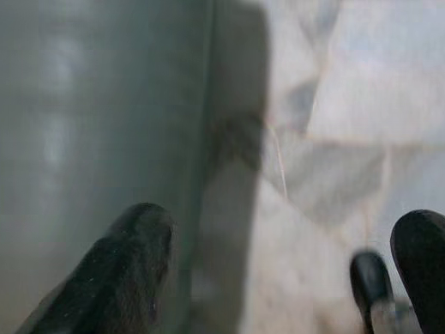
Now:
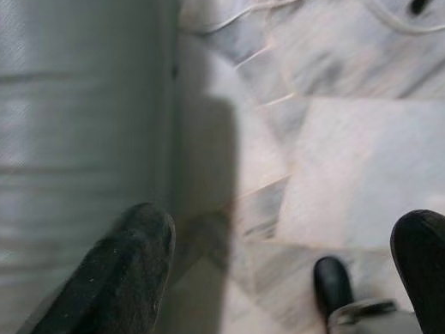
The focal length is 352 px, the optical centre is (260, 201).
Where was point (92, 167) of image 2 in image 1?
out of view
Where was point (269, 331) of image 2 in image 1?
[301, 227]
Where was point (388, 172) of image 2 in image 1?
[421, 67]
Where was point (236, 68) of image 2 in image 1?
out of view
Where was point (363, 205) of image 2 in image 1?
[396, 100]
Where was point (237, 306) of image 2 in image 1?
[269, 204]
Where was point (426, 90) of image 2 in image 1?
out of view
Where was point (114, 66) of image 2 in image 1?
out of view
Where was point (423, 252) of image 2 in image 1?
on the gripper
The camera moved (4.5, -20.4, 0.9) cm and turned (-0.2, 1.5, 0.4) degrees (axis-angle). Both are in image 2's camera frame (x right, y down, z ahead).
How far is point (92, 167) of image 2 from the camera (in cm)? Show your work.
Match in image 1: out of view, so can't triangulate
Depth by eye ≈ 30.8 cm
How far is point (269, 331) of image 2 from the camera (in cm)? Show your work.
Match in image 1: (301, 227)
Lens distortion: small
Corrected for the turn = (301, 227) rotated by (0.2, -1.5, -0.4) degrees = (292, 225)
Disparity in y = 225 - 331 = -106 px
Pixels from centre = 225 - 201 = 24 px
Depth = (focal length * move down - pixels from centre * move ahead) / disparity = (352 * (-20.4) - 24 * 0.9) / (-106) = (-7180.8 - 21.6) / (-106) = -7202.4 / (-106) = 67.9 cm
